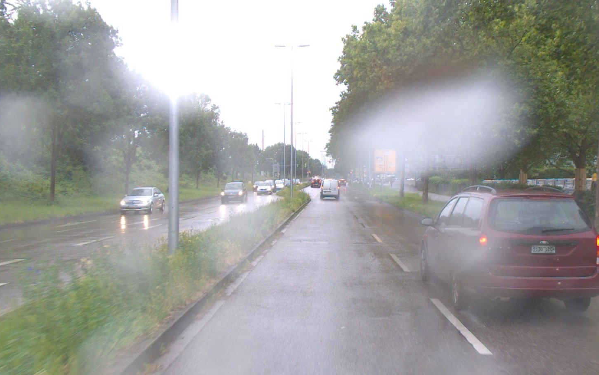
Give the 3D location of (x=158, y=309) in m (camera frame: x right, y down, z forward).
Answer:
(-1.39, 1.15, 6.64)

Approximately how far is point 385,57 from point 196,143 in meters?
45.0

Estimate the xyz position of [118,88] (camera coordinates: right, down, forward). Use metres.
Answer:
(-10.92, -5.70, 40.82)

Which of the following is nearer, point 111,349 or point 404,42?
point 111,349

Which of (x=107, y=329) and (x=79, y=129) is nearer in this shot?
(x=107, y=329)

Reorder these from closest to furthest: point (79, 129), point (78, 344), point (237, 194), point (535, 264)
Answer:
point (78, 344)
point (535, 264)
point (79, 129)
point (237, 194)

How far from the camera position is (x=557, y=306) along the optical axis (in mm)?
6845

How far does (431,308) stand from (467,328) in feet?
2.95

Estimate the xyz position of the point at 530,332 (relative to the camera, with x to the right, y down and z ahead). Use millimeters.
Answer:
(2405, 1437, 6789)

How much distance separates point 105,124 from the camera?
39.0 m

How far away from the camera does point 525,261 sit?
6.91 meters

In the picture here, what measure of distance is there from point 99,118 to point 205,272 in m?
32.1

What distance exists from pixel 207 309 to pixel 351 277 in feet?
11.7

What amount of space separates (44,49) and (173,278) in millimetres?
37714

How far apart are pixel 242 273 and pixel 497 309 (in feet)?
16.4

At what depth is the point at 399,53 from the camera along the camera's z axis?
2783cm

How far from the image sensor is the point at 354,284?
33.1 feet

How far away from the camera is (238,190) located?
54.3 m

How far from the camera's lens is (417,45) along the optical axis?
88.5 feet

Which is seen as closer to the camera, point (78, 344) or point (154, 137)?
point (78, 344)

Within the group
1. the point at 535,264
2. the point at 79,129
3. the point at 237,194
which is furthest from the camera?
the point at 237,194

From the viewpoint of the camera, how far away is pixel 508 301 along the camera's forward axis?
702 centimetres

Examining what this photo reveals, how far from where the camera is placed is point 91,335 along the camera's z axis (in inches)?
188
